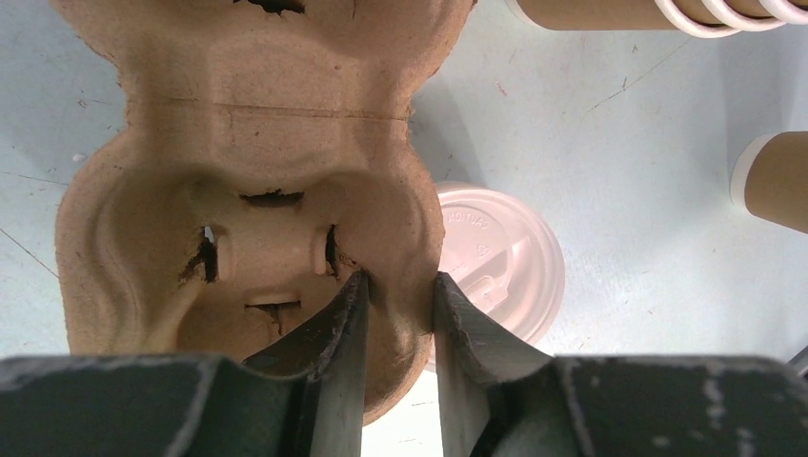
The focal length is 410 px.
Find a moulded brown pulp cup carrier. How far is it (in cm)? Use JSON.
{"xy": [256, 190], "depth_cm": 12.4}
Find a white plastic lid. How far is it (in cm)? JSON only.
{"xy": [500, 256], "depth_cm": 20.2}
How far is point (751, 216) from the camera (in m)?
0.339
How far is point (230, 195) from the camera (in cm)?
13.2
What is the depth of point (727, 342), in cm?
38.7
